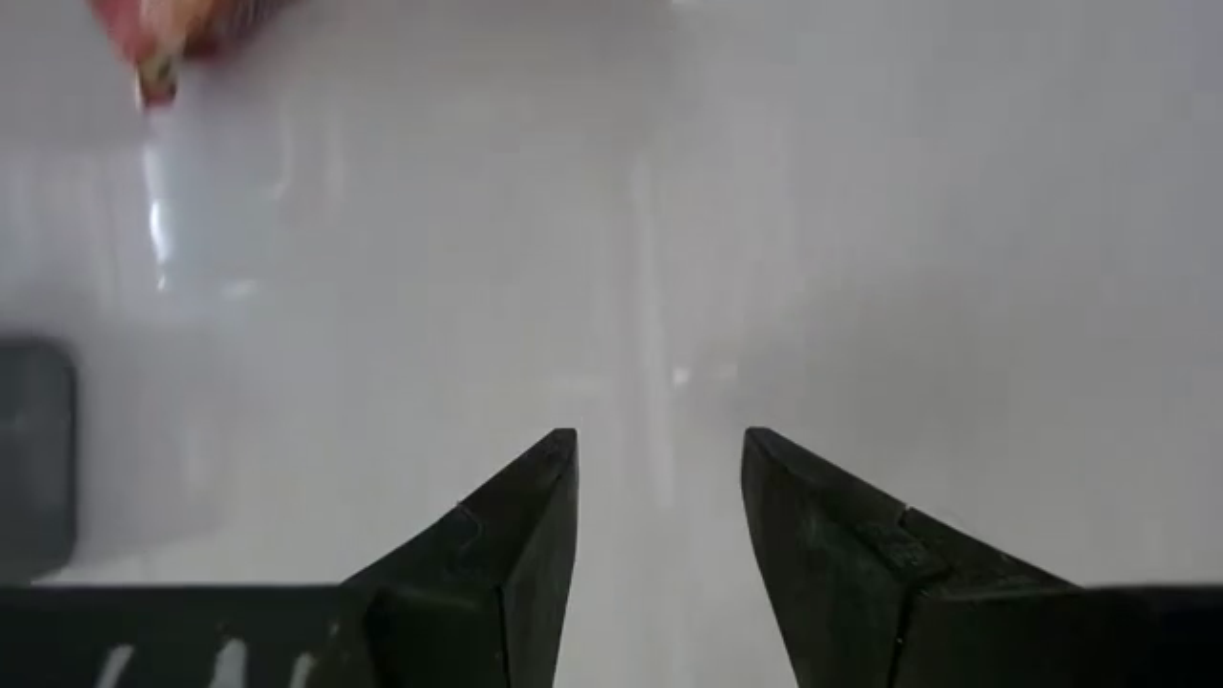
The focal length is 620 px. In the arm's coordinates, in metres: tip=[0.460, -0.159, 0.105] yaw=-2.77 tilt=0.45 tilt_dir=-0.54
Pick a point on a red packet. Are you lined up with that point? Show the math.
Red packet: pixel (167, 31)
Going straight down, the gripper lands at: (731, 408)
Offset right in the picture ≈ -0.211 m
Offset up in the picture ≈ 0.141 m
Picture right, in the arm's axes = (cos(yaw), sin(yaw)) = (cos(-2.77), sin(-2.77)) = (-0.932, -0.363)
Picture up, in the arm's axes = (-sin(yaw), cos(yaw)) = (0.363, -0.932)
Move = offset right · picture right + offset up · picture up = -0.211 · (-0.932, -0.363) + 0.141 · (0.363, -0.932) = (0.248, -0.055) m
Goal = tip + move = (0.460, -0.159) + (0.248, -0.055) = (0.708, -0.214) m
Length of the move = √(0.248² + (-0.055)²) = 0.254 m
Lined up (within 0.02 m)? 0.254 ≥ 0.02, so no
